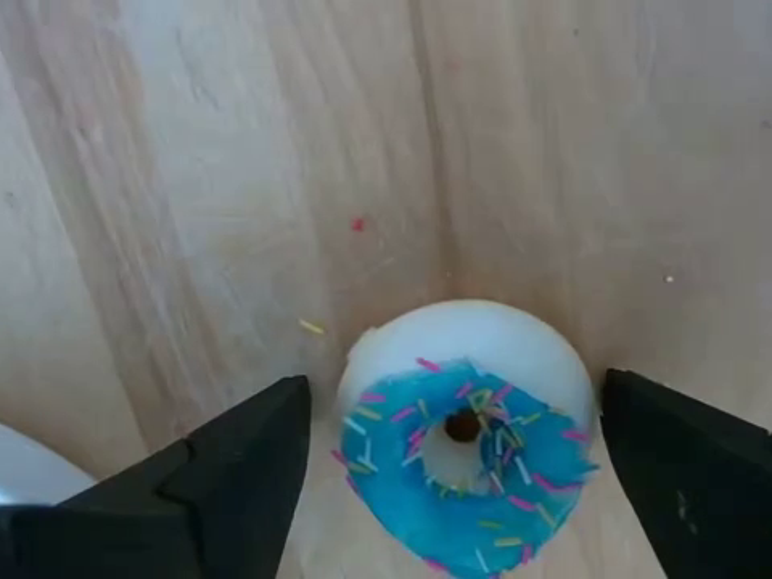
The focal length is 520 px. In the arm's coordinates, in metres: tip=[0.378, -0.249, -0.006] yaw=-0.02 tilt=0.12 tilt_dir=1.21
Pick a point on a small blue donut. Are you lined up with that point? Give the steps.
Small blue donut: pixel (465, 443)
Spot straight below the gripper: (451, 385)
Gap right in the image ≈ 0.001 m
Gap up in the image ≈ -0.007 m
Image right, in the arm's axes = (cos(yaw), sin(yaw)) = (cos(-0.02), sin(-0.02)) = (1.000, -0.020)
Image up, in the arm's axes = (-sin(yaw), cos(yaw)) = (0.020, 1.000)
Move = gap right * image right + gap up * image up = 0.001 * (1.000, -0.020) + (-0.007) * (0.020, 1.000) = (0.001, -0.007) m
Target = tip + move = (0.378, -0.249) + (0.001, -0.007) = (0.379, -0.256) m
Length of the move = sqrt(0.001^2 + (-0.007)^2) = 0.007 m
Lined up (within 0.02 m)? 0.007 < 0.02, so yes
